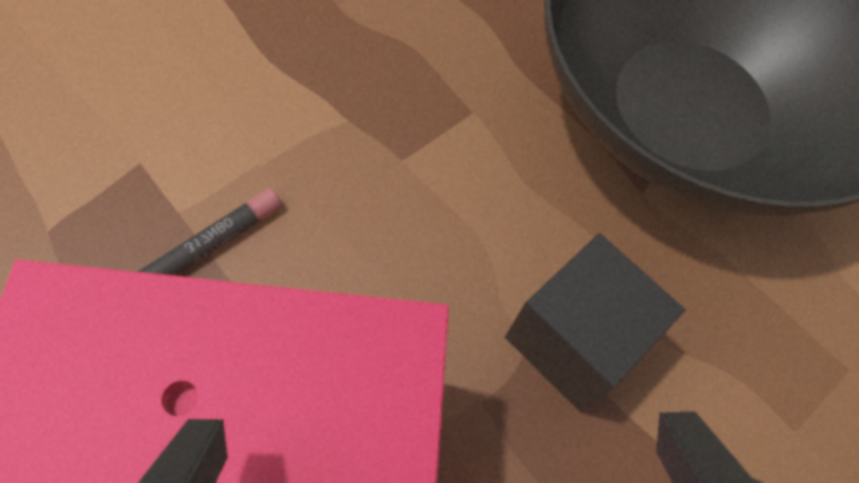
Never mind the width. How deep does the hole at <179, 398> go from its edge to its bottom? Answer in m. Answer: 0.006 m
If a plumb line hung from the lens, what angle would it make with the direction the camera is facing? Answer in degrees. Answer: 26°
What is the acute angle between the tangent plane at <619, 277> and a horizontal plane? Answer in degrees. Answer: 0°
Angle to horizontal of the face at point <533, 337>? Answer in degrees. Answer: 90°
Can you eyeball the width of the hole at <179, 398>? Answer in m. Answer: 0.009 m
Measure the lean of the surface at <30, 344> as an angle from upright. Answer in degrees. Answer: 90°
